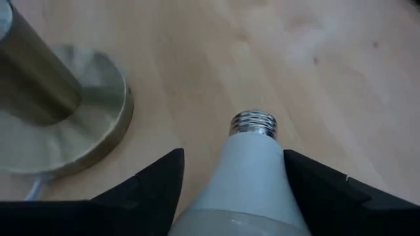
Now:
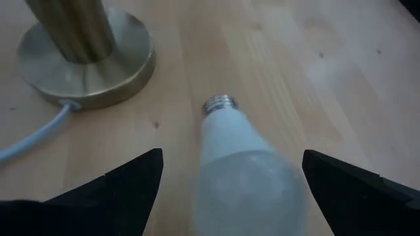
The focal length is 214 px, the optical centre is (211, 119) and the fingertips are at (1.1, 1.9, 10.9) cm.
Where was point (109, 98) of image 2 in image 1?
[95, 157]
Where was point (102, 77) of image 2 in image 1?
[81, 133]
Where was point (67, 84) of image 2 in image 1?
[42, 155]
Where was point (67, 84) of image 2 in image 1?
[41, 155]
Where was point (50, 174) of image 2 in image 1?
out of view
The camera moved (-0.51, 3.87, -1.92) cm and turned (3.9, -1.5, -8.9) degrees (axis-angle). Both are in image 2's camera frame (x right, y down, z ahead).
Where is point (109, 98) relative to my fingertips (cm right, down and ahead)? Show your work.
Match in image 1: (95, 157)
Lens distortion: small
With the camera's turn undone = (95, 157) rotated by (-3.9, 1.5, 8.9) degrees = (95, 153)
Disparity in y = 153 - 98 = 55 px
Pixels from centre = 153 - 119 = 34 px
Depth = (focal length × move down - pixels from centre × move ahead) / disparity = (214 × 3.87 - 34 × (-1.92)) / 55 = (828.18 - (-65.28)) / 55 = 893.46 / 55 = 16.2 cm
Right of the camera = (x - centre x) × depth / focal length = (109 - 211) × 16.2 / 214 = -7.7 cm
Down from the camera = (y - centre y) × depth / focal length = (98 - 119) × 16.2 / 214 = -1.6 cm
From the fingertips = (right, down, depth) - fingertips = (-7.7, -1.6, 16.2) - (1.1, 1.9, 10.9) = (-8.8, -3.5, 5.3) cm
Between the fingers? no
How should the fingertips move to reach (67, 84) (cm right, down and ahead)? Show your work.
Match in image 1: (42, 155)
Lens distortion: small
With the camera's turn undone = (42, 155) rotated by (-3.9, 1.5, 8.9) degrees = (45, 143)
Disparity in y = 143 - 84 = 59 px
Pixels from centre = 143 - 119 = 24 px
Depth = (focal length × move down - pixels from centre × move ahead) / disparity = (214 × 3.87 - 24 × (-1.92)) / 59 = (828.18 - (-46.08)) / 59 = 874.26 / 59 = 14.8 cm
Right of the camera = (x - centre x) × depth / focal length = (67 - 211) × 14.8 / 214 = -10.0 cm
Down from the camera = (y - centre y) × depth / focal length = (84 - 119) × 14.8 / 214 = -2.4 cm
From the fingertips = (right, down, depth) - fingertips = (-10.0, -2.4, 14.8) - (1.1, 1.9, 10.9) = (-11.1, -4.3, 3.9) cm
Between the fingers? no
